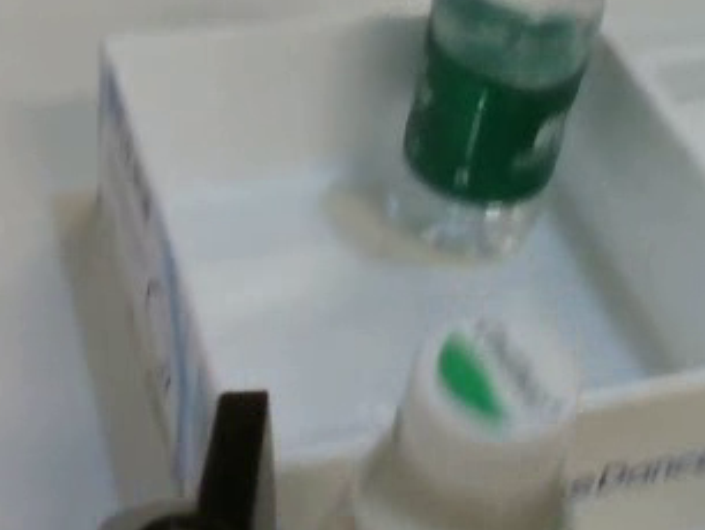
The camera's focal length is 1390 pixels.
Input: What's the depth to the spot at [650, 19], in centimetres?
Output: 57.9 centimetres
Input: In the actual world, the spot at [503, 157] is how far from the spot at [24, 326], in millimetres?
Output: 188 millimetres
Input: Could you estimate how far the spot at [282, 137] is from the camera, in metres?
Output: 0.560 metres
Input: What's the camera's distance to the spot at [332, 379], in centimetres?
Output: 51.0 centimetres
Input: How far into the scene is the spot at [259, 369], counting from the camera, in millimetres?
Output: 509 millimetres
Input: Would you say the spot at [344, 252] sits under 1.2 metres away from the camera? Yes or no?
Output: yes
